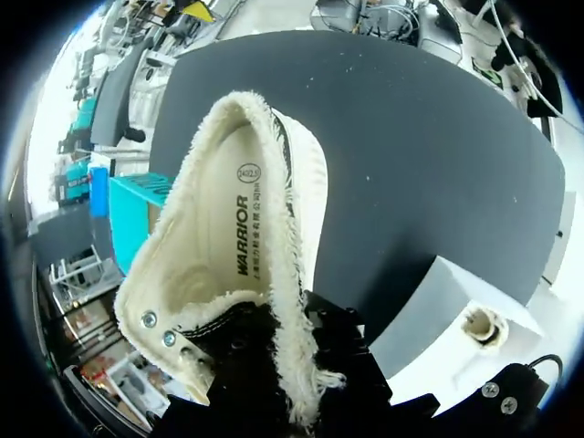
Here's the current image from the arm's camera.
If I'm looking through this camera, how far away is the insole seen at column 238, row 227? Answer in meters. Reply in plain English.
It's about 0.111m away.

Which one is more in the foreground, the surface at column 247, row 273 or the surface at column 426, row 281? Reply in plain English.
The surface at column 247, row 273 sits closer.

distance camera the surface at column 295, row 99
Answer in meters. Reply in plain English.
Its depth is about 0.289m.

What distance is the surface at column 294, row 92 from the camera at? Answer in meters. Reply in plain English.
Estimated at 0.285m.

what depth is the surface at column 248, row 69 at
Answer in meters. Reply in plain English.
The depth is 0.298m.

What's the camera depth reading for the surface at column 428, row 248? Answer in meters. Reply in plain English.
It's about 0.273m away.

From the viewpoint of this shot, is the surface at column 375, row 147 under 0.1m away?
no

